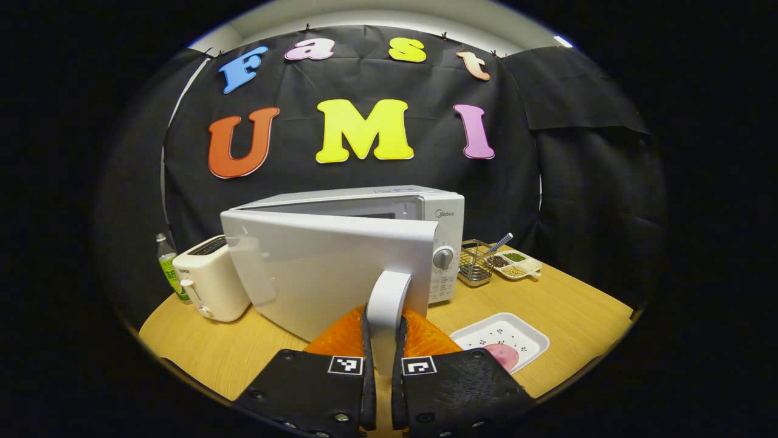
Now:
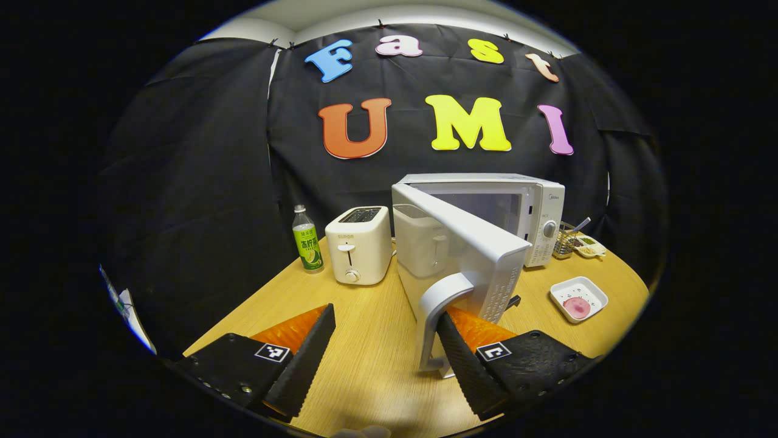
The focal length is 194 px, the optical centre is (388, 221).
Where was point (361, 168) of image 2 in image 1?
[241, 189]
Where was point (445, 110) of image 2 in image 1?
[338, 116]
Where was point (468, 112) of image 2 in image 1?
[364, 117]
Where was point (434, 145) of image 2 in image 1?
[318, 157]
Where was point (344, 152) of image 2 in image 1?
[225, 171]
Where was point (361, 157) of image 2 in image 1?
[240, 175]
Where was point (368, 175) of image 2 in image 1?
[246, 196]
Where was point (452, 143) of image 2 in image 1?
[340, 154]
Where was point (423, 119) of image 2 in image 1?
[311, 128]
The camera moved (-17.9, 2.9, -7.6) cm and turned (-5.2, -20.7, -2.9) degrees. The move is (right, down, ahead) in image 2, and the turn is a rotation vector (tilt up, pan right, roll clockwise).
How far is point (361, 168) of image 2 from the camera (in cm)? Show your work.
In image 1: (241, 189)
Lens distortion: too large to triangulate
Depth by eye ≈ 71.5 cm
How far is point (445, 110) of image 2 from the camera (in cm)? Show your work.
In image 1: (338, 116)
Lens distortion: too large to triangulate
Depth by eye ≈ 63.3 cm
